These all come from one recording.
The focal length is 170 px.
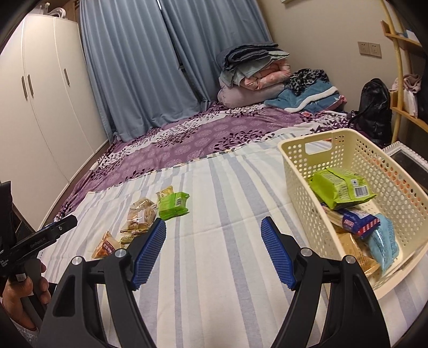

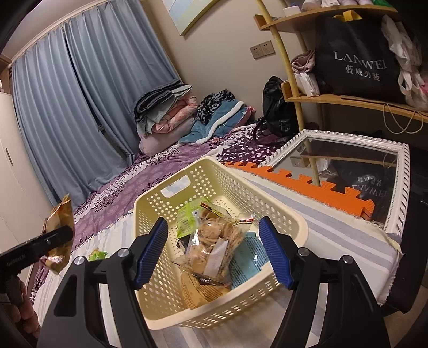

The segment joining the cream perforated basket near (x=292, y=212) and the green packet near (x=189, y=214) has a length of 170 mm.
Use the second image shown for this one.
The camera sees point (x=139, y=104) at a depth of 1128 mm.
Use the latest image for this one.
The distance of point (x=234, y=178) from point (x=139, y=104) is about 1209 mm.
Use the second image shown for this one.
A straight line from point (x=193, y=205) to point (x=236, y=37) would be 1114 mm long.
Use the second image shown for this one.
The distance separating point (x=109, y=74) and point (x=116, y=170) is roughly 1019 mm.
